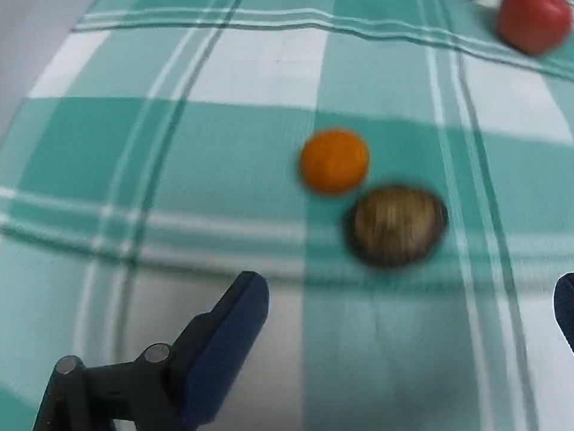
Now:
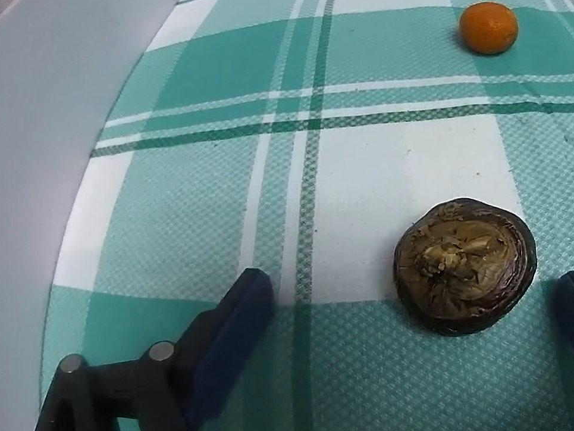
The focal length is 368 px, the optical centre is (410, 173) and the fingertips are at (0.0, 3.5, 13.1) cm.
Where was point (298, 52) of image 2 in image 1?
[141, 152]
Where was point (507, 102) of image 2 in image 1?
[323, 278]
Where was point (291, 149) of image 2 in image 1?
[109, 293]
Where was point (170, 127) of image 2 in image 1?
[26, 220]
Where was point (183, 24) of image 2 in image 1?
[65, 68]
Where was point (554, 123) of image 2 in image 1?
[369, 315]
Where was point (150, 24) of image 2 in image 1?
[39, 59]
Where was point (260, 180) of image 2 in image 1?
[84, 325]
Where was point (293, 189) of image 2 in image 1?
[108, 343]
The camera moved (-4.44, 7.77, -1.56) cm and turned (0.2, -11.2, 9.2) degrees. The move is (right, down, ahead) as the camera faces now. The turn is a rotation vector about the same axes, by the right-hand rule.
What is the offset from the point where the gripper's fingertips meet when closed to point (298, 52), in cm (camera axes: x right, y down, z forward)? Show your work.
In image 1: (141, 152)
Lens distortion: too large to triangulate
Depth ≈ 18.9 cm
Right of the camera ≈ -6.2 cm
Down from the camera ≈ -6.7 cm
Offset = (right, down, depth) − fingertips = (-6.2, -6.7, 18.9) − (0.0, 3.5, 13.1) = (-6.2, -10.2, 5.8) cm
Between the fingers? no
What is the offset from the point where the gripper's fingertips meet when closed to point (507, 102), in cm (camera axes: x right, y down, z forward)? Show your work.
In image 1: (323, 278)
Lens distortion: small
With the camera's turn undone = (323, 278) rotated by (-0.2, 11.2, -9.2) degrees = (414, 284)
Disparity in y = 284 − 102 = 182 px
Pixels from centre = 284 − 173 = 111 px
Depth = (focal length × move down − pixels from centre × move ahead) ÷ disparity = (368 × 7.77 − 111 × (-1.56)) ÷ 182 = (2859.36 − (-173.16)) ÷ 182 = 3032.52 ÷ 182 = 16.7 cm
Right of the camera ≈ 4.5 cm
Down from the camera ≈ -3.3 cm
Offset = (right, down, depth) − fingertips = (4.5, -3.3, 16.7) − (0.0, 3.5, 13.1) = (4.5, -6.8, 3.6) cm
Between the fingers? no
